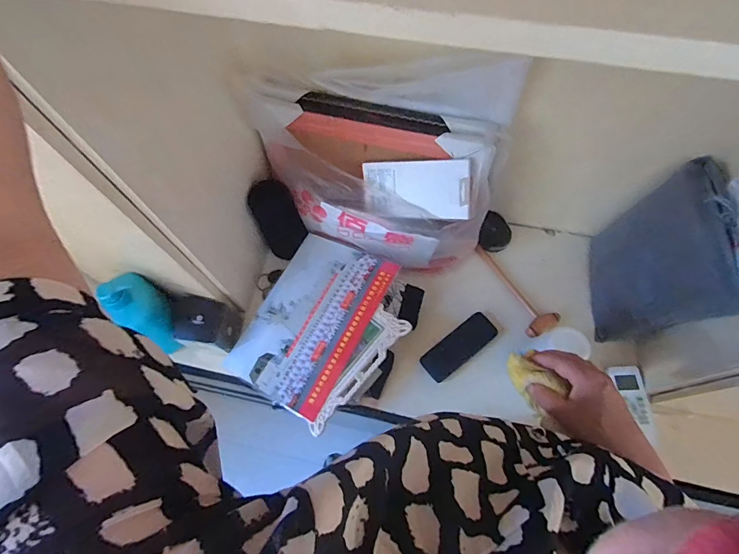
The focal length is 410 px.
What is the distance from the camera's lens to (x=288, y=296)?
0.756m

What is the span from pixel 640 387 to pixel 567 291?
0.663ft

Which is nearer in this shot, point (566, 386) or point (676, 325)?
point (566, 386)

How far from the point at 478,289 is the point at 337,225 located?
0.309 metres

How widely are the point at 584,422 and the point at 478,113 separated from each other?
0.432 metres

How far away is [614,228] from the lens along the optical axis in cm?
69.8

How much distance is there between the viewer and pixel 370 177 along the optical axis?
0.682 metres

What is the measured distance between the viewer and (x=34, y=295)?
16.8 centimetres

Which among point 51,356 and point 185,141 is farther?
point 185,141

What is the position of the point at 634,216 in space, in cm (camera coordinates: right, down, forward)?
(42.9, -9.8, 65.7)

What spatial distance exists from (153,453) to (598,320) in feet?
2.591

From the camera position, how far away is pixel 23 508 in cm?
12.9

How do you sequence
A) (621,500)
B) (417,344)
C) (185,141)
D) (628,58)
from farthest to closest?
(417,344) → (185,141) → (621,500) → (628,58)

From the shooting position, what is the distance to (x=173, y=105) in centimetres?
57.7

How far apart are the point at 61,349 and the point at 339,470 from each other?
0.118 meters

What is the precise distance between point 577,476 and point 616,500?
0.027 meters

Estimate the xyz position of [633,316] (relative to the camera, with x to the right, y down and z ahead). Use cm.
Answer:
(44.9, 6.7, 69.0)

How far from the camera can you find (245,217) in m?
0.736

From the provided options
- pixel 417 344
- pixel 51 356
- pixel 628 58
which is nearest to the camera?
pixel 51 356

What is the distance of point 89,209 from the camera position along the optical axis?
53.3 cm

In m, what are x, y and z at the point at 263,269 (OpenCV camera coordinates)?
(-0.215, -0.016, 0.823)

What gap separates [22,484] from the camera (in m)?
0.128

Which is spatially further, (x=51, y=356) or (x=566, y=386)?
(x=566, y=386)
